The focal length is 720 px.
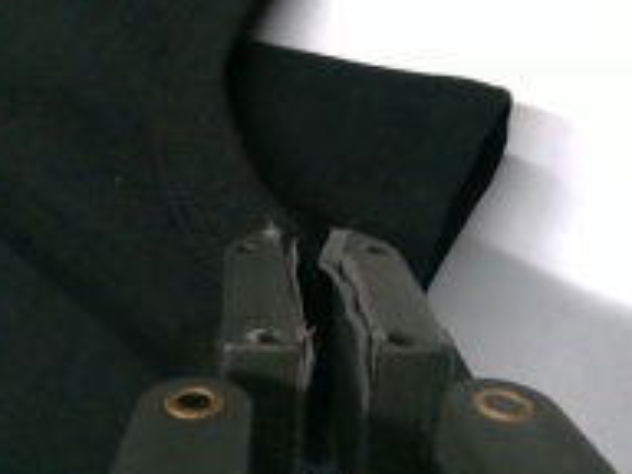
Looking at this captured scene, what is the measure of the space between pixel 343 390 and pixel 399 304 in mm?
12

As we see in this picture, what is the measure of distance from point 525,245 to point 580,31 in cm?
4.8

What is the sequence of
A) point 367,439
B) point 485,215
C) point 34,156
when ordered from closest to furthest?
point 367,439, point 485,215, point 34,156

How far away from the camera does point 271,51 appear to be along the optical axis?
0.583ft

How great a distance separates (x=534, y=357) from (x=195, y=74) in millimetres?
106

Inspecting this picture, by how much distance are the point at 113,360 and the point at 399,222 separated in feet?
0.246

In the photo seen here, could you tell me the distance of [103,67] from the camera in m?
0.198

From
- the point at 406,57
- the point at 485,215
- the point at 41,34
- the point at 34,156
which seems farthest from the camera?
the point at 41,34

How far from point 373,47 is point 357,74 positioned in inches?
0.41

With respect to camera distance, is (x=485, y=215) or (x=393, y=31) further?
(x=393, y=31)

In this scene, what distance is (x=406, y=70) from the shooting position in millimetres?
164

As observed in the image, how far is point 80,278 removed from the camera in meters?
0.172

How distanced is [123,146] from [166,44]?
0.031m

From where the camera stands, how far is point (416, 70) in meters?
0.164

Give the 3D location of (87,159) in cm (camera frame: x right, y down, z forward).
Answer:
(-6.1, -2.1, 18.6)

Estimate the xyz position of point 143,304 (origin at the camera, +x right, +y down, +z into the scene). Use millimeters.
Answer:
(-40, 15, 160)

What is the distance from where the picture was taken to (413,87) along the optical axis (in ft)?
0.490

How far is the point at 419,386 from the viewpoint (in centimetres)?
7.7

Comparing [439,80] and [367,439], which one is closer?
[367,439]

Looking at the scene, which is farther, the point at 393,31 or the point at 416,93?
the point at 393,31

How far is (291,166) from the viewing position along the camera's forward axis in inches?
6.33

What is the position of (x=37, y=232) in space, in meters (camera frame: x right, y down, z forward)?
(-0.074, -0.001, 0.183)

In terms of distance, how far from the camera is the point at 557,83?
0.493 ft
